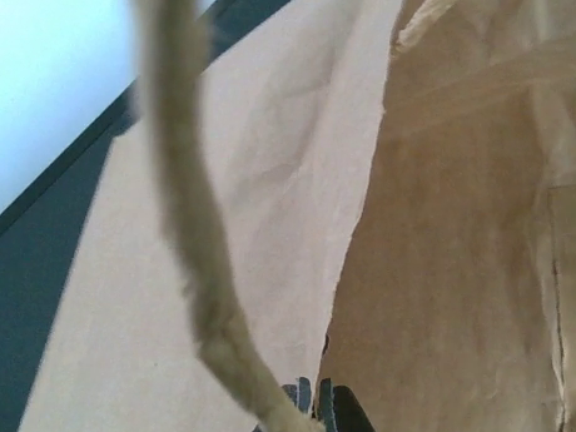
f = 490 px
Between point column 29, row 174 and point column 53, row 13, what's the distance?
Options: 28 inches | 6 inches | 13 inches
6 inches
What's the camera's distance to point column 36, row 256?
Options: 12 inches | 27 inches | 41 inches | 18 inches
18 inches
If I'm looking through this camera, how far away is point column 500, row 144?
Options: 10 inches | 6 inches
6 inches
